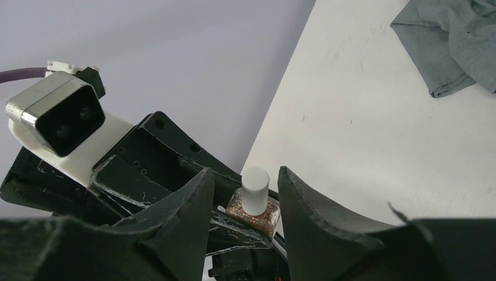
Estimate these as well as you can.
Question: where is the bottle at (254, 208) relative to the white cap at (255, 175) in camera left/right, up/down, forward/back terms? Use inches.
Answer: Left: 0.0 in, down: 0.8 in, forward: 0.5 in

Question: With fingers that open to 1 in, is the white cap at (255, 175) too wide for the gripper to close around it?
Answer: No

